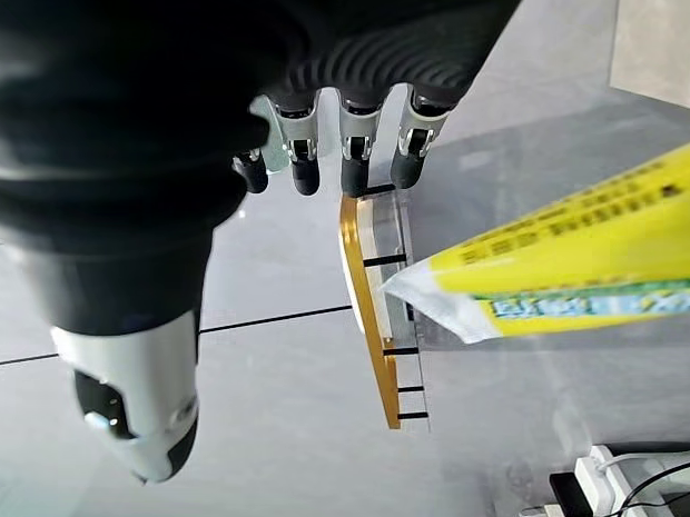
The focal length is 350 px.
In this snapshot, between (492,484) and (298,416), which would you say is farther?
(492,484)

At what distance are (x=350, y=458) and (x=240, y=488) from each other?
350mm

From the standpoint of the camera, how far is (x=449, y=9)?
0.225 ft

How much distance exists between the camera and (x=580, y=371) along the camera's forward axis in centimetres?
54.0

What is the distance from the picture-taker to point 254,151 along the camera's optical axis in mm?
143

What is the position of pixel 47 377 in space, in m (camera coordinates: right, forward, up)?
(-0.566, 0.628, -0.227)

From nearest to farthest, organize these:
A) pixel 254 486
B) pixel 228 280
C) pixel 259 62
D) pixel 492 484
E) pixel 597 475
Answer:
1. pixel 259 62
2. pixel 228 280
3. pixel 597 475
4. pixel 492 484
5. pixel 254 486

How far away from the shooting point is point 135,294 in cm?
7.0

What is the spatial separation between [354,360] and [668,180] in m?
0.497

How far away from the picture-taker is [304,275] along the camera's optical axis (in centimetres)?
47.8

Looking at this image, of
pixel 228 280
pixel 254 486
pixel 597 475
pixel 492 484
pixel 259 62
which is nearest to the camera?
pixel 259 62

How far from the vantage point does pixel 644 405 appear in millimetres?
564

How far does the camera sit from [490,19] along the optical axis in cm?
7.4

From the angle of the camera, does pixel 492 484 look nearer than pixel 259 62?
No

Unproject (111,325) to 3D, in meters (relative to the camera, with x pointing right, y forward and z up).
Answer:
(-0.049, 0.071, -0.014)

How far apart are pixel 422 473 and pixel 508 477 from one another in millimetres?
171

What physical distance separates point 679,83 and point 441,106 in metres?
0.252

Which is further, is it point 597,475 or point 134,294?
point 597,475

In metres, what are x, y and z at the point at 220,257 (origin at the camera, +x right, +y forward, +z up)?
(-0.168, 0.467, 0.001)

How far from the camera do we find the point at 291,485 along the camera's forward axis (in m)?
0.816

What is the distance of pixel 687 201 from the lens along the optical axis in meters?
0.104

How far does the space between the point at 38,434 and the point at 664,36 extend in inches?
48.24

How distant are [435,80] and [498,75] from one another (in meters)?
0.296
